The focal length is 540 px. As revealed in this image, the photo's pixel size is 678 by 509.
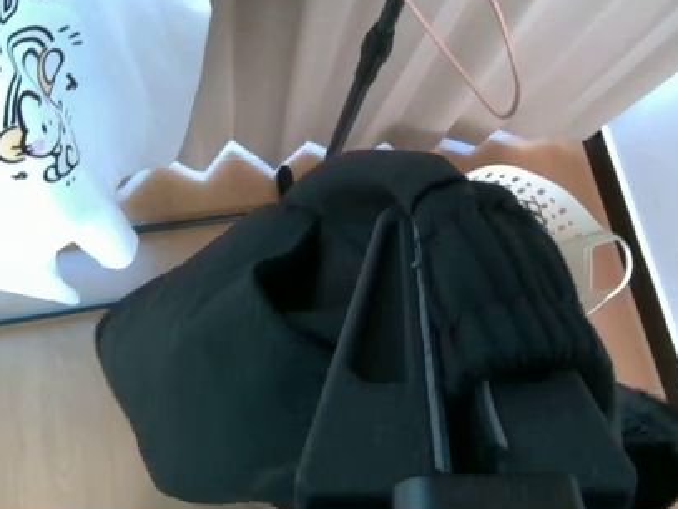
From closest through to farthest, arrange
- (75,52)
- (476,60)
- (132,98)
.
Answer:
1. (75,52)
2. (132,98)
3. (476,60)

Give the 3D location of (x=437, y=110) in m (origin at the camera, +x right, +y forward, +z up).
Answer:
(0.240, 1.284, 0.345)

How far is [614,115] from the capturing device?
4.947ft

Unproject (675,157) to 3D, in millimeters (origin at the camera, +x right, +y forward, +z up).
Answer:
(887, 1348, 256)

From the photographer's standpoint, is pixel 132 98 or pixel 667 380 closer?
pixel 132 98

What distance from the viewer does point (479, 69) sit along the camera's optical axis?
1.133 meters

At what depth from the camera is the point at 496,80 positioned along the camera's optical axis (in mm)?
1193

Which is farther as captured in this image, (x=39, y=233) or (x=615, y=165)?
(x=615, y=165)

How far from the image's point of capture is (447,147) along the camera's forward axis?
1565 millimetres

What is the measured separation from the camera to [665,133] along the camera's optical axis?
1.366 metres

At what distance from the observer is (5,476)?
1.156 metres

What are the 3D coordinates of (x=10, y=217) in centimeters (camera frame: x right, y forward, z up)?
(-37.2, 65.8, 4.3)

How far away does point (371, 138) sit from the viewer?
1373 millimetres

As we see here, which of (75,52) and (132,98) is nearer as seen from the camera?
(75,52)

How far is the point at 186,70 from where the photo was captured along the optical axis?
2.555 ft

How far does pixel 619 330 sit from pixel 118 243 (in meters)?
1.323

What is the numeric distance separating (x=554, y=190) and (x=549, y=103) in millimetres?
271

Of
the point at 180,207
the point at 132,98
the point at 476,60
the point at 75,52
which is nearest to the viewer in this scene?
the point at 75,52

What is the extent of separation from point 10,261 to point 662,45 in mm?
1287

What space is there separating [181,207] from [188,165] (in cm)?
10.5

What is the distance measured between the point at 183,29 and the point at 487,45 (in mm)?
618

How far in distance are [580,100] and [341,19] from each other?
0.775m

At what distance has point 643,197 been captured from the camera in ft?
4.842
